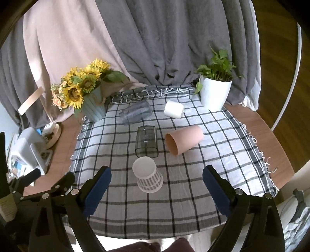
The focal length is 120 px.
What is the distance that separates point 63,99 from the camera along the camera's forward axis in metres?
0.318

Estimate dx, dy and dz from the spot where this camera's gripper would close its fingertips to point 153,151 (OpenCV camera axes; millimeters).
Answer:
(-12, 23, 252)

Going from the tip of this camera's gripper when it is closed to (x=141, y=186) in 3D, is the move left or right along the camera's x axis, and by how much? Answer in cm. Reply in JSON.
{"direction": "left", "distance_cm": 4.0}

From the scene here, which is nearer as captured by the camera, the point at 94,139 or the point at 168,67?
the point at 94,139

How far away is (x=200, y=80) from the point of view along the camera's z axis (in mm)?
431

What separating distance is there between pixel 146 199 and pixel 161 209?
47 millimetres

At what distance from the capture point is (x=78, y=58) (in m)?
0.395

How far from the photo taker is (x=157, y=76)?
1.820ft

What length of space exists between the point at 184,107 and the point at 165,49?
0.980 feet

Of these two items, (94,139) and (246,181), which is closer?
(246,181)

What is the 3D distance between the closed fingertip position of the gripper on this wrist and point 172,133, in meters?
0.211

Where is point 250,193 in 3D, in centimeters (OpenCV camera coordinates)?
(27.4, 17.8, 23.5)

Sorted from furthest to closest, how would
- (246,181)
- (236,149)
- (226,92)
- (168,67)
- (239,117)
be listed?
(168,67), (239,117), (226,92), (236,149), (246,181)

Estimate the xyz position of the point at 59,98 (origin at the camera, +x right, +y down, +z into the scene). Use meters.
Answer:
(-0.349, -0.124, 0.309)

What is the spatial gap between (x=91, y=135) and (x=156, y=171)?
14.15 inches

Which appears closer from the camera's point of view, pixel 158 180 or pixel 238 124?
pixel 158 180

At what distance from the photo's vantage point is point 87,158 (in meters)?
0.383

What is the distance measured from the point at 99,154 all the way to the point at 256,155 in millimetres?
571

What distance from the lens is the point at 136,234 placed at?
0.214 meters

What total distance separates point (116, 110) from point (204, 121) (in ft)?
1.349

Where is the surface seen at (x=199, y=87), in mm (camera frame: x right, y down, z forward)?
(165, -176, 417)

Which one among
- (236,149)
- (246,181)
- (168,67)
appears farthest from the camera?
(168,67)

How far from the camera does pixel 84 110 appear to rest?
0.448 m

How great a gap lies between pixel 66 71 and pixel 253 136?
0.895 metres

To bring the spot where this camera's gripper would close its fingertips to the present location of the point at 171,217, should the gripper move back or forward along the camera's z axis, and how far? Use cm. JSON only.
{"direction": "forward", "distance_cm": 11.0}

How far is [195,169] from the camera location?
32.5 cm

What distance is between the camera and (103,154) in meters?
0.388
